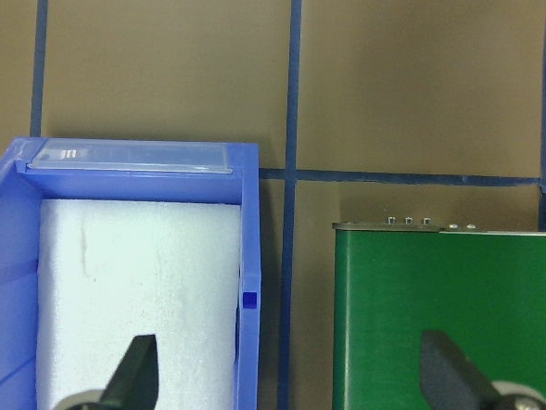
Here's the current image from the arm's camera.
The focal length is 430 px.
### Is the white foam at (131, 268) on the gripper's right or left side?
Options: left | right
left

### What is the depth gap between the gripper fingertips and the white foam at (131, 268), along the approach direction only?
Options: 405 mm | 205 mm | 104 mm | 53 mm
205 mm

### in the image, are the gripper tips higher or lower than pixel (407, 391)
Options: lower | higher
higher

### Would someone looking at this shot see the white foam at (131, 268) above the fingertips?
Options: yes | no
yes

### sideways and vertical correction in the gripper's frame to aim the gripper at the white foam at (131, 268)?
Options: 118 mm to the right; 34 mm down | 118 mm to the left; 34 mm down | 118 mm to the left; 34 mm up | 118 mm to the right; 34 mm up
118 mm to the left; 34 mm down

